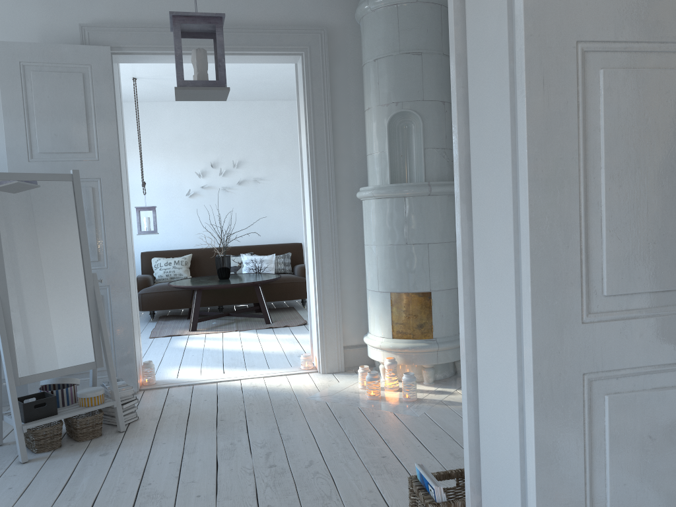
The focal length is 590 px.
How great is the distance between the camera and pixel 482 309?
4.98 ft

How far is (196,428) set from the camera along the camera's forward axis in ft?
10.8

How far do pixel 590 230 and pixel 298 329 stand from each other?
199 inches

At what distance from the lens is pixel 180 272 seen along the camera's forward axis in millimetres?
7505

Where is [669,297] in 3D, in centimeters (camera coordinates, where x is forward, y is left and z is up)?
(133, -75, -8)

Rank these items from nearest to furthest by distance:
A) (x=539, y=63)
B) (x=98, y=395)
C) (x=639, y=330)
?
(x=539, y=63) < (x=639, y=330) < (x=98, y=395)

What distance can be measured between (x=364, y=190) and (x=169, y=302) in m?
3.88

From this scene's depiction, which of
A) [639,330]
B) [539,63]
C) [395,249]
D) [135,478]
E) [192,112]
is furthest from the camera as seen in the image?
[192,112]

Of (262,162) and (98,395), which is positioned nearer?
(98,395)

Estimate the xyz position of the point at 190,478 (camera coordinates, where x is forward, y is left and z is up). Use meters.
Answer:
(2.65, 0.67, -0.97)

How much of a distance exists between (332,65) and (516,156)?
319 centimetres

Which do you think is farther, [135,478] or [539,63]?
[135,478]

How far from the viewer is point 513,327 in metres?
1.36

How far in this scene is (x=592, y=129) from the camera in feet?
4.16

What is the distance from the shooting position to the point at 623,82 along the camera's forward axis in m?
1.27

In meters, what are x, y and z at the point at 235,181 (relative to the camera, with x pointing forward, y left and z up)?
(8.06, 1.41, 1.13)

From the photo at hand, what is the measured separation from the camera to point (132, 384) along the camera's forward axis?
4.03 m

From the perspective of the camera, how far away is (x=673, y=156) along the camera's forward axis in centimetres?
130

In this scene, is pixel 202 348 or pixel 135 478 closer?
pixel 135 478

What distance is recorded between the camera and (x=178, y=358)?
201 inches

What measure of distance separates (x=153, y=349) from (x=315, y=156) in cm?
258

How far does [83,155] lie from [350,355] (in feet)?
7.63

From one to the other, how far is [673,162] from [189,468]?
2.38 metres
